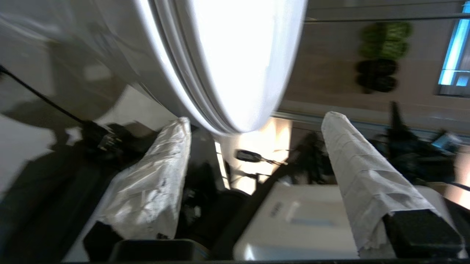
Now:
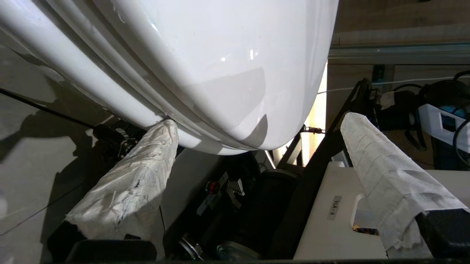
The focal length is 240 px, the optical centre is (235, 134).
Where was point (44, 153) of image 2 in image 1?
[22, 138]
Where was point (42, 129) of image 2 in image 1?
[29, 116]
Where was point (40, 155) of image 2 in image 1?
[18, 138]
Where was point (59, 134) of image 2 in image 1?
[43, 123]
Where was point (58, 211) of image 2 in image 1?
[12, 199]
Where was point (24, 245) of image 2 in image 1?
out of view
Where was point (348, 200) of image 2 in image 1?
[286, 205]
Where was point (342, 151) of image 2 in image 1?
[287, 175]
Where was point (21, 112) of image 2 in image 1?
[17, 97]
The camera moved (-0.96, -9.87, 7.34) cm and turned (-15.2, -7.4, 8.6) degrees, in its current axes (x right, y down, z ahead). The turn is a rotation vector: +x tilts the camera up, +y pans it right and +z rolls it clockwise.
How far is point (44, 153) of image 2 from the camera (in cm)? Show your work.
Same point in image 1: (22, 138)
Lens distortion: small
Without the rotation = (22, 138) rotated by (15.2, 7.4, -8.6) degrees = (68, 104)
Parallax in y = 104 − 153 = -49 px
Pixels from centre = 104 − 134 = -30 px
Depth = (focal length × move down − pixels from centre × move ahead) ÷ parallax = (240 × (-9.87) − (-30) × 7.34) ÷ (-49) = (-2368.8 − (-220.2)) ÷ (-49) = -2148.6 ÷ (-49) = 43.8 cm
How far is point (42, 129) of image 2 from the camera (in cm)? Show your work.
Same point in image 1: (29, 116)
Lens distortion: small
Without the rotation = (29, 116) rotated by (15.2, 7.4, -8.6) degrees = (66, 82)
Parallax in y = 82 − 129 = -47 px
Pixels from centre = 82 − 134 = -52 px
Depth = (focal length × move down − pixels from centre × move ahead) ÷ parallax = (240 × (-9.87) − (-52) × 7.34) ÷ (-47) = (-2368.8 − (-381.68)) ÷ (-47) = -1987.12 ÷ (-47) = 42.3 cm
